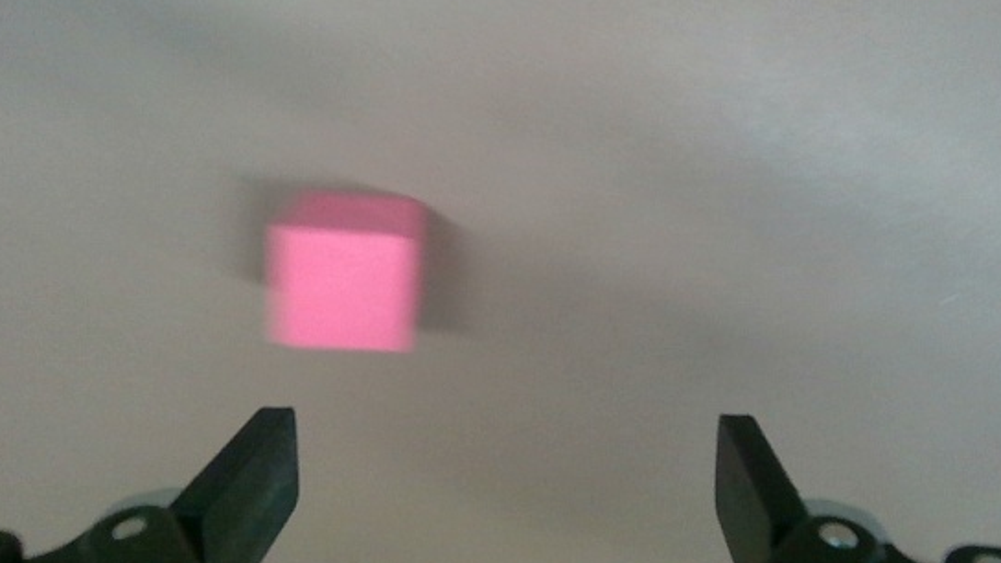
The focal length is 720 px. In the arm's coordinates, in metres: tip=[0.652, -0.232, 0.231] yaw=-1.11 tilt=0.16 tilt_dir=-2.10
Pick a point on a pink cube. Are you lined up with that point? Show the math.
Pink cube: at (345, 251)
Going straight down, the gripper lands at: (494, 203)
Offset right in the picture ≈ -0.071 m
Offset up in the picture ≈ -0.005 m
Picture right, in the arm's axes = (cos(yaw), sin(yaw)) = (cos(-1.11), sin(-1.11)) = (0.445, -0.896)
Picture up, in the arm's axes = (-sin(yaw), cos(yaw)) = (0.896, 0.445)
Move = offset right × picture right + offset up × picture up = -0.071 × (0.445, -0.896) + (-0.005) × (0.896, 0.445) = (-0.036, 0.061) m
Target = tip + move = (0.652, -0.232) + (-0.036, 0.061) = (0.616, -0.171) m
Length of the move = √((-0.036)² + 0.061²) = 0.071 m
Lined up (within 0.02 m)? 0.071 ≥ 0.02, so no
